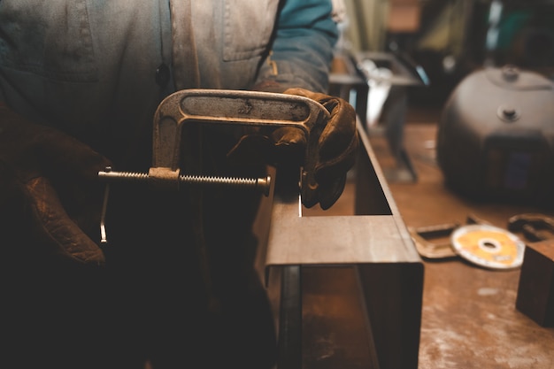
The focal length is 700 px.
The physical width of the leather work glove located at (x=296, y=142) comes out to 5.1 in.
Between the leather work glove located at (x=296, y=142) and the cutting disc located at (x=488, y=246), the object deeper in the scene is the cutting disc.
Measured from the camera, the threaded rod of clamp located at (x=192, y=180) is 30.4 in away.
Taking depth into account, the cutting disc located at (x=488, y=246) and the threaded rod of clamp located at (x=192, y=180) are 27.9 in apart.
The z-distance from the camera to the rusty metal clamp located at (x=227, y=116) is 29.7 in.
